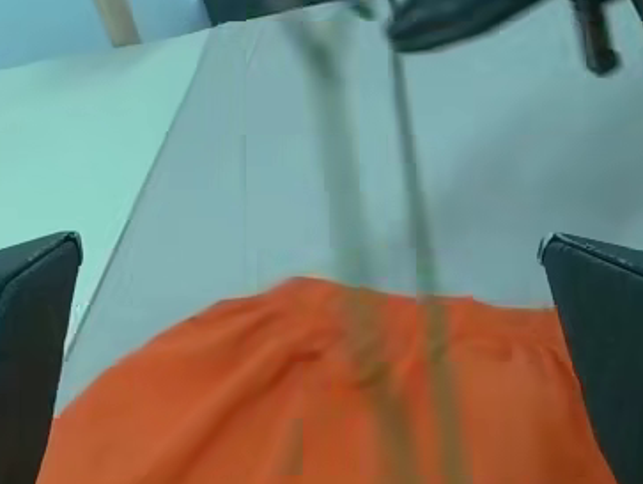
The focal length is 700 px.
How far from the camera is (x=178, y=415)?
1.079 feet

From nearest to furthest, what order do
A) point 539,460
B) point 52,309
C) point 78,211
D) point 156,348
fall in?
1. point 52,309
2. point 539,460
3. point 156,348
4. point 78,211

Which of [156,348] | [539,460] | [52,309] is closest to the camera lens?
[52,309]

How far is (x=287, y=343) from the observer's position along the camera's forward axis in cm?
35.4

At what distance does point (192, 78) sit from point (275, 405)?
1.399ft

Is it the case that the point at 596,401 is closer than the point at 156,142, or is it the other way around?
the point at 596,401

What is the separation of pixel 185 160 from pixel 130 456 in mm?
297

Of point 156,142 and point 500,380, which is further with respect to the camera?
point 156,142

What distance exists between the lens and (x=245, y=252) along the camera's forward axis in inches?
18.10

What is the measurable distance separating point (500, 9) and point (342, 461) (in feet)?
0.661

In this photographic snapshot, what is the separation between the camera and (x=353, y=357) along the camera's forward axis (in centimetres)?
35.0

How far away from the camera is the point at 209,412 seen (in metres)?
0.328

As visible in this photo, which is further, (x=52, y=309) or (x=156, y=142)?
(x=156, y=142)

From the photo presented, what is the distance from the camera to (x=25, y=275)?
0.255ft

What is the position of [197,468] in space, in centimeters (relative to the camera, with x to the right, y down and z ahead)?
(-5.8, 10.4, 31.8)

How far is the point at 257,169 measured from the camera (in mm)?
531

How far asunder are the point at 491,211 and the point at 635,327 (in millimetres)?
363

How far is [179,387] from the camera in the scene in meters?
0.340

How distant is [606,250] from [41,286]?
0.073 m

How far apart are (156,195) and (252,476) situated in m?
0.281

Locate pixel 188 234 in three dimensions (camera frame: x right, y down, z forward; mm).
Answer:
(-95, -5, 488)

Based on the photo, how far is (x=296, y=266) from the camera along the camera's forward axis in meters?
0.440

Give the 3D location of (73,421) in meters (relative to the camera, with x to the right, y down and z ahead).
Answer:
(-0.123, 0.089, 0.336)
